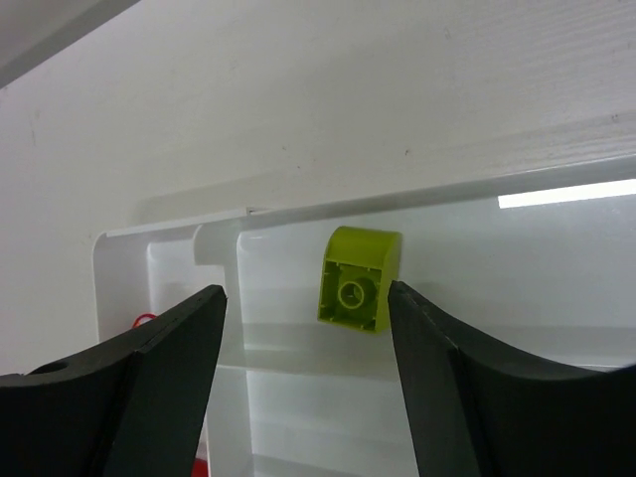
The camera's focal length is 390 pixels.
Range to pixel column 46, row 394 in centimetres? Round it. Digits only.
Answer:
5
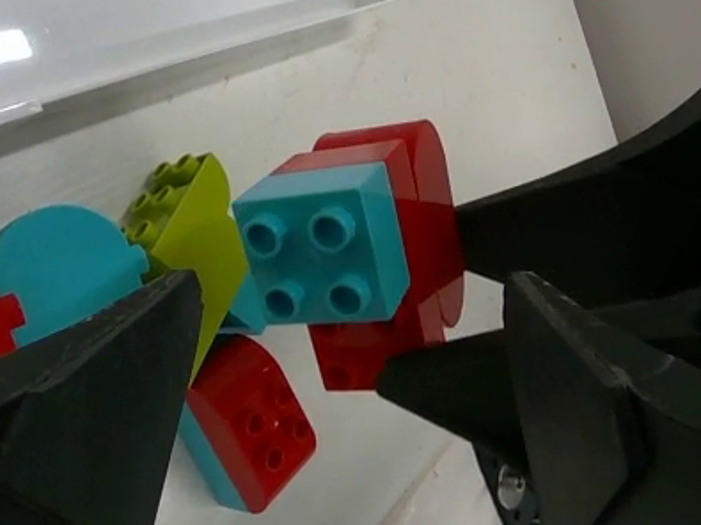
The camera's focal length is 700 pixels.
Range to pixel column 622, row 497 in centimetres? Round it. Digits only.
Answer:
8
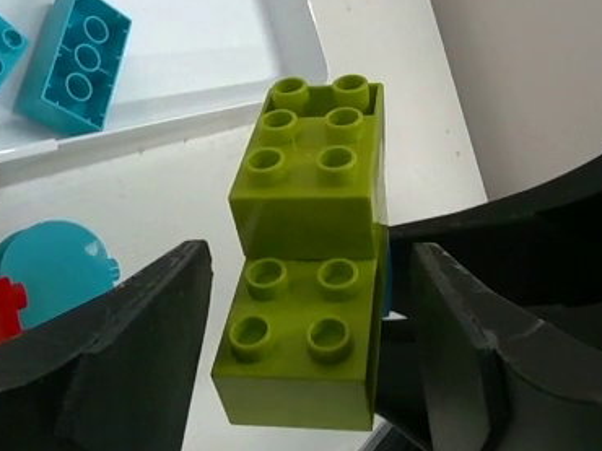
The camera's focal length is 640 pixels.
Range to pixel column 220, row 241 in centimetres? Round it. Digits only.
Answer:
38
